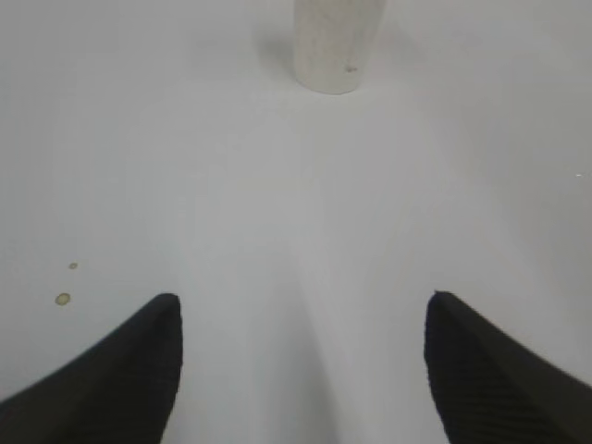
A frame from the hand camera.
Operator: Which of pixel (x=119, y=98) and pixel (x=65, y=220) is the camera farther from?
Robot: pixel (x=119, y=98)
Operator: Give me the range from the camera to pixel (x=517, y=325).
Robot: roughly 22 cm
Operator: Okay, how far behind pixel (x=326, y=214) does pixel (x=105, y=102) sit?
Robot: roughly 5 cm
